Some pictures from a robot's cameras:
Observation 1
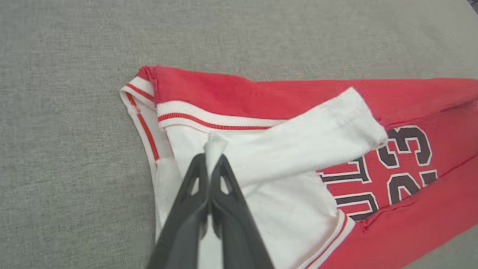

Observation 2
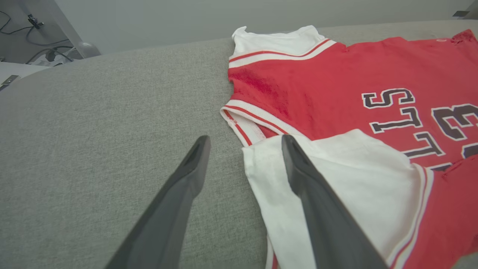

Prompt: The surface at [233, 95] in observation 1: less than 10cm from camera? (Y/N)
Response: N.

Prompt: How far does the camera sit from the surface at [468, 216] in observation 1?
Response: Looking through the camera, the surface at [468, 216] in observation 1 is about 29.7cm away.

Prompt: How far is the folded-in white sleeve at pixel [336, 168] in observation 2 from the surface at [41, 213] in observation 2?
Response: Between the folded-in white sleeve at pixel [336, 168] in observation 2 and the surface at [41, 213] in observation 2, the distance is 23.3cm.

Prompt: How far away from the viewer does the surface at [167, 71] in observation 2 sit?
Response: From where the picture was taken, the surface at [167, 71] in observation 2 is about 21.8cm away.

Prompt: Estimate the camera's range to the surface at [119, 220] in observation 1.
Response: The distance from the camera to the surface at [119, 220] in observation 1 comes out to 15.0cm.

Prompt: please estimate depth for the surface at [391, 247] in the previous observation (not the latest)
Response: The range from the camera to the surface at [391, 247] in the previous observation (not the latest) is 23.8cm.

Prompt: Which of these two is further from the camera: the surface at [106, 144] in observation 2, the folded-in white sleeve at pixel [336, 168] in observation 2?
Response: For the surface at [106, 144] in observation 2 versus the folded-in white sleeve at pixel [336, 168] in observation 2, the deeper object is the surface at [106, 144] in observation 2.

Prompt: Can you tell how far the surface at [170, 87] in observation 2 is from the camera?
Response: The distance between the lens and the surface at [170, 87] in observation 2 is 20.3cm.

